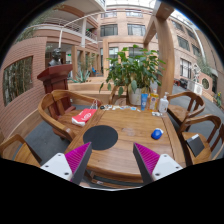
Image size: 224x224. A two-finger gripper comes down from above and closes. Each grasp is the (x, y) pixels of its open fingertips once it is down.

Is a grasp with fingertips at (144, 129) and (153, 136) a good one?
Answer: No

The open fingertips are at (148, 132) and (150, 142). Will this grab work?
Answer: No

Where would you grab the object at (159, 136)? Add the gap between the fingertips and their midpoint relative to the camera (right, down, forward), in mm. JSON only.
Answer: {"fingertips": [[150, 133], [162, 137]], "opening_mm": 87, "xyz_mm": [279, 150, 488]}

